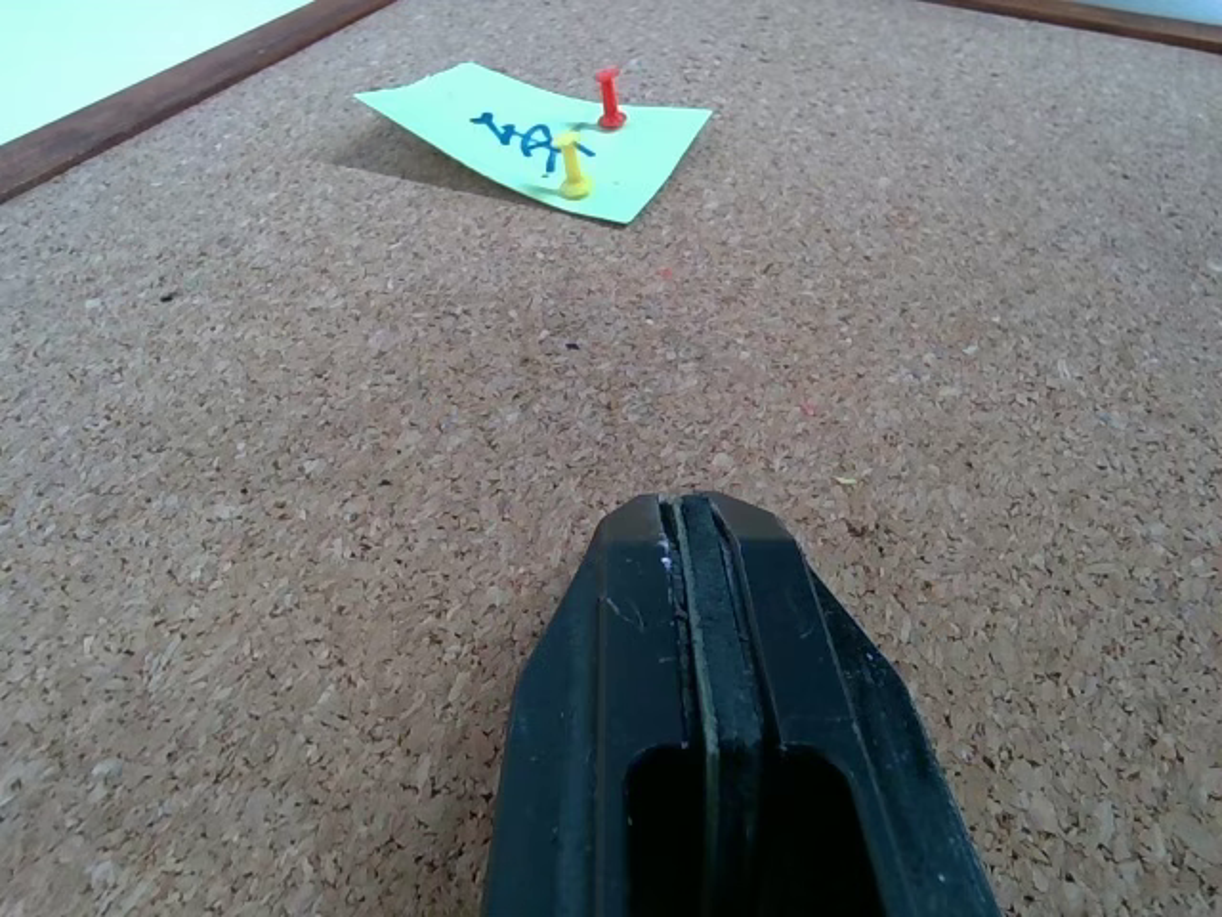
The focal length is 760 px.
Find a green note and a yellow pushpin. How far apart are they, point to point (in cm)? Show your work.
Green note: pixel (485, 119), depth ≈ 19.2 cm
Yellow pushpin: pixel (575, 186), depth ≈ 17.3 cm
Offset in the image plane ≈ 3.4 cm
Depth offset = 19.2 - 17.3 = 1.9 cm
Distance = √(offset in the image plane² + depth offset²) = √(3.4² + 1.9²) = 3.9 cm
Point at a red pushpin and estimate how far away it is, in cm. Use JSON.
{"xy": [613, 119], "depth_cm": 19.2}
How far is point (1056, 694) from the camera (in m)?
0.096
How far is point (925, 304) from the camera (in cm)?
14.9
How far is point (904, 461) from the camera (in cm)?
12.1
